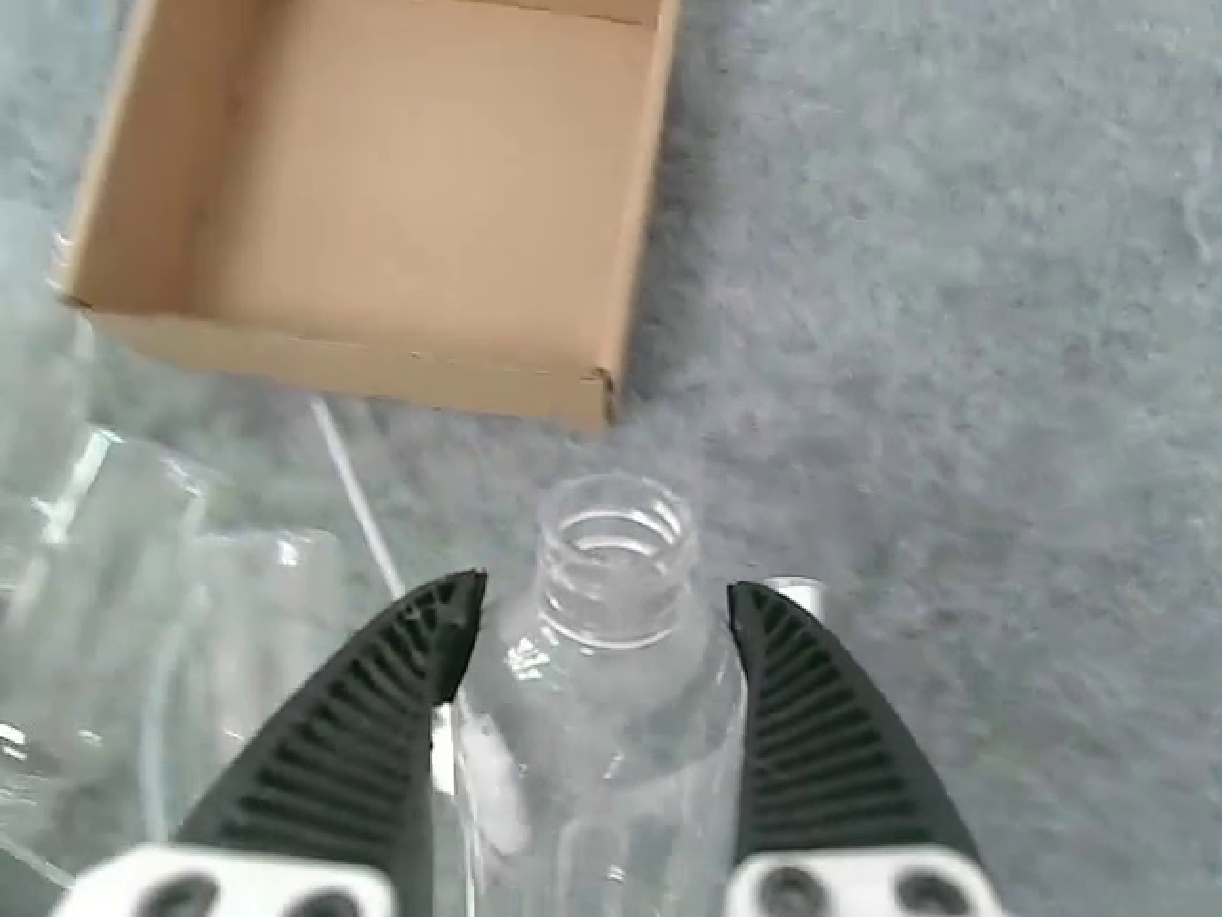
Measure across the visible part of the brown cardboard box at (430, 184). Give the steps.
Physical size ≈ 15.9 cm
Edges: (99, 135), (645, 216)
Size in the image = sqrt((645 - 99)^2 + (216 - 135)^2) = 552 px
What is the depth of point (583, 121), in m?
0.324
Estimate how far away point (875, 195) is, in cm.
32.5
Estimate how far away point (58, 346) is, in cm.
29.7
